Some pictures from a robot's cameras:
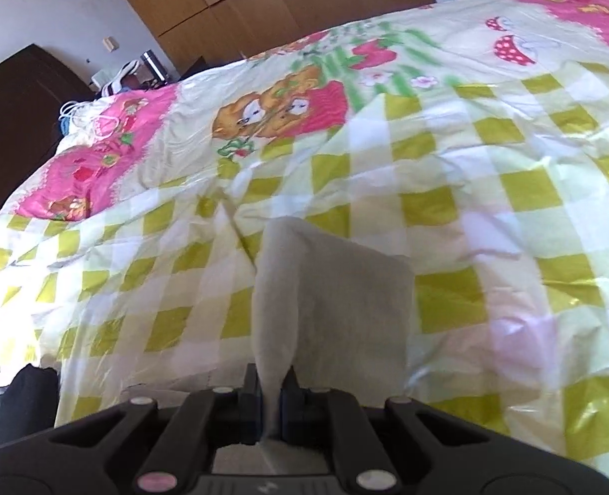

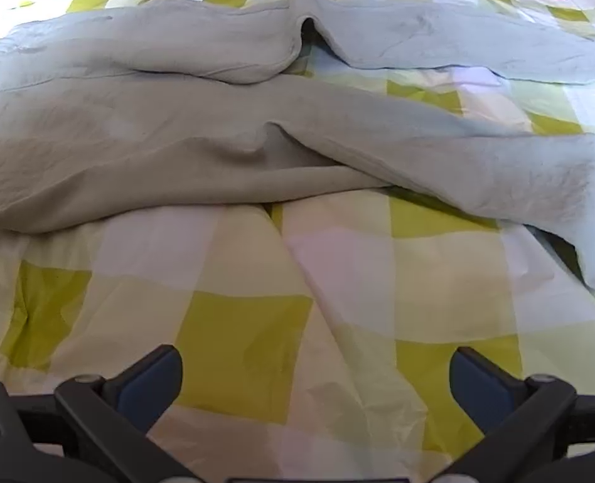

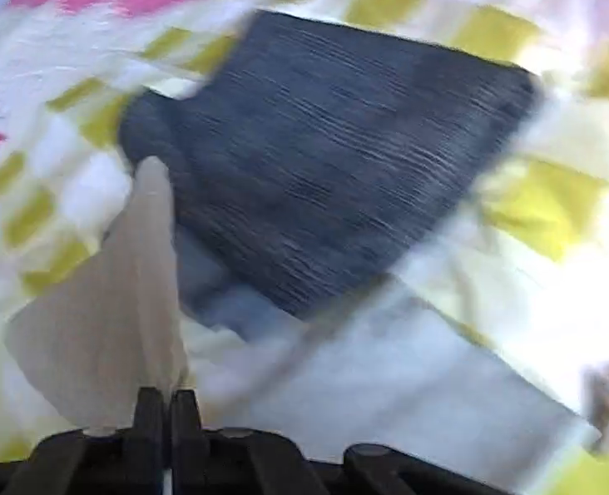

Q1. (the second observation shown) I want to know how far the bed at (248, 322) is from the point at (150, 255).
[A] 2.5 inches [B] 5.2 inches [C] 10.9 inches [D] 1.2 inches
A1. [A]

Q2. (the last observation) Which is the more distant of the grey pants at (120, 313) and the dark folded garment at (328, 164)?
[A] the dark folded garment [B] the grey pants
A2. [A]

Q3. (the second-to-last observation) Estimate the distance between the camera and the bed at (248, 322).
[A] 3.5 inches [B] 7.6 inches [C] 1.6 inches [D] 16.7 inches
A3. [B]

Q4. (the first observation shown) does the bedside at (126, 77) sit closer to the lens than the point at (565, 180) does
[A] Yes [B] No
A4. [B]

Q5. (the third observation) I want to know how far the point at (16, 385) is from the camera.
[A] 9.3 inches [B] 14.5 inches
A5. [B]

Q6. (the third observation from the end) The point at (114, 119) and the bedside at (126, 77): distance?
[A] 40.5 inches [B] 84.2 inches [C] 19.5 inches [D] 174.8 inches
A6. [C]

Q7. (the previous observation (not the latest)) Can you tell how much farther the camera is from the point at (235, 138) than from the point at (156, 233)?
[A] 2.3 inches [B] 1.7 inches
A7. [B]

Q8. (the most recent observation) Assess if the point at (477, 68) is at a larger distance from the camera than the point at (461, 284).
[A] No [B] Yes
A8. [B]

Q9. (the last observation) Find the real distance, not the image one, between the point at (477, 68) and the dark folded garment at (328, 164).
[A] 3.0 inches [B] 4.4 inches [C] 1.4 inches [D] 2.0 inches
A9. [B]

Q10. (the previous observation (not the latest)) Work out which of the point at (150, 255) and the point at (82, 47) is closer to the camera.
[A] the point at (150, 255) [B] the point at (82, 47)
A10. [A]

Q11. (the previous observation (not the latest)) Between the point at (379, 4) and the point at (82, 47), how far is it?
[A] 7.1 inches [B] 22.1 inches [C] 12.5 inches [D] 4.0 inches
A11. [C]

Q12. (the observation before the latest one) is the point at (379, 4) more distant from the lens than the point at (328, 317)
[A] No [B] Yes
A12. [B]

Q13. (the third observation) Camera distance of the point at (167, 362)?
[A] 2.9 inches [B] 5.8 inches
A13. [B]

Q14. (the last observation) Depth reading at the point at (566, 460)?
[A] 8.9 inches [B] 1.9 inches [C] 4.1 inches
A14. [A]

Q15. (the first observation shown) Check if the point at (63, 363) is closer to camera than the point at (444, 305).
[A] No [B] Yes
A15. [A]

